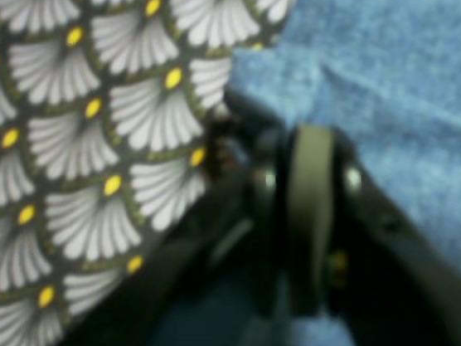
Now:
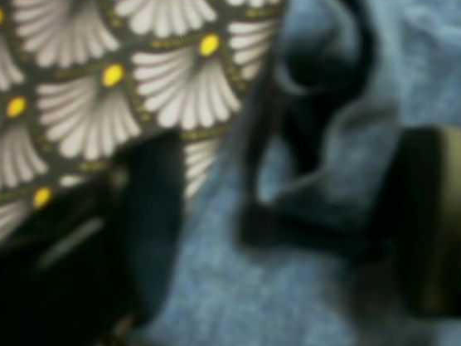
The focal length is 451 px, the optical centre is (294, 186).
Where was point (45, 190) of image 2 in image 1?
[49, 290]
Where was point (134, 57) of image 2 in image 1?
[133, 170]
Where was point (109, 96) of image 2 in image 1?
[110, 204]
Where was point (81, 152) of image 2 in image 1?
[84, 254]
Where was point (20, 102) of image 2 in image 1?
[30, 211]
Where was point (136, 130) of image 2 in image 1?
[133, 234]
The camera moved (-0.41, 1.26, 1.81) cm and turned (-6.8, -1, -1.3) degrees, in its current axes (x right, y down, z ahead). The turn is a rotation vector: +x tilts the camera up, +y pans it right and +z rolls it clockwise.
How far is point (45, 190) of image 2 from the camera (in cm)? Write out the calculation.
Same point in image 1: (49, 290)
Lens distortion: small
With the camera's turn undone = (49, 290) rotated by (6.8, 1, 1.3) degrees = (62, 229)
Shift in y = 229 - 190 = 39 px
Pixels from centre = 229 - 186 = 43 px
Depth = (focal length × move down - pixels from centre × move ahead) / shift = (451 × 1.26 - 43 × 1.81) / 39 = (568.26 - 77.83) / 39 = 490.43 / 39 = 12.6 cm
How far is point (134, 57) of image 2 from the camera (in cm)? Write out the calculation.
Same point in image 1: (133, 170)
Lens distortion: small
With the camera's turn undone = (133, 170) rotated by (6.8, 1, 1.3) degrees = (141, 113)
Shift in y = 113 - 57 = 56 px
Pixels from centre = 113 - 186 = -73 px
Depth = (focal length × move down - pixels from centre × move ahead) / shift = (451 × 1.26 - (-73) × 1.81) / 56 = (568.26 - (-132.13)) / 56 = 700.39 / 56 = 12.5 cm
